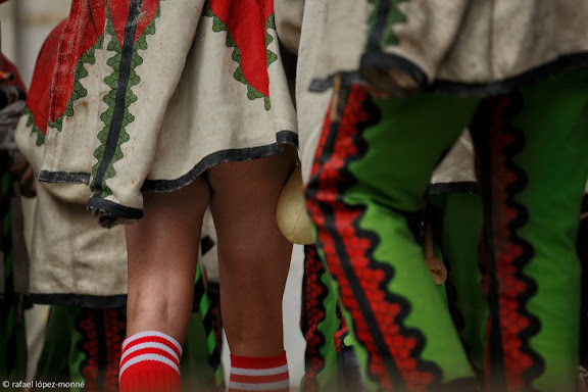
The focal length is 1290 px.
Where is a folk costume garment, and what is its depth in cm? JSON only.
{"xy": [62, 219], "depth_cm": 285.1}
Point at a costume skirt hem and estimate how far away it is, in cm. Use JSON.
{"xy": [164, 186], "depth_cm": 223.2}
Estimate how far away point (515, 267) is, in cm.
181.6
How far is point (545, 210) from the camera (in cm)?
181.1
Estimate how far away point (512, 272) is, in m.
1.817
